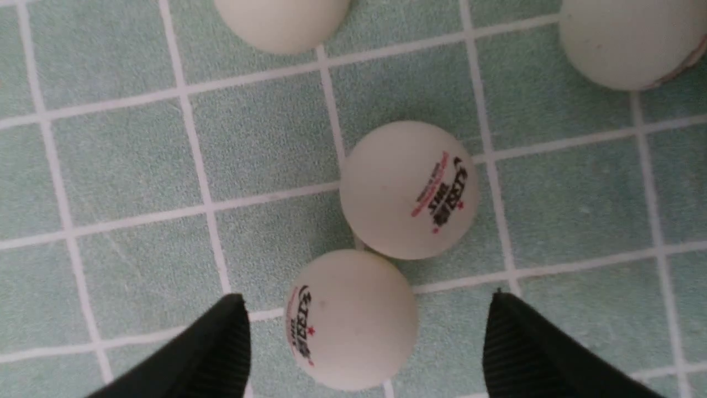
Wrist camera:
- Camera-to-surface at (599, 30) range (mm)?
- 133 mm.
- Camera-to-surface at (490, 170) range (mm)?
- 163 mm.
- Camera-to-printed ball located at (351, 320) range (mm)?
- 134 mm.
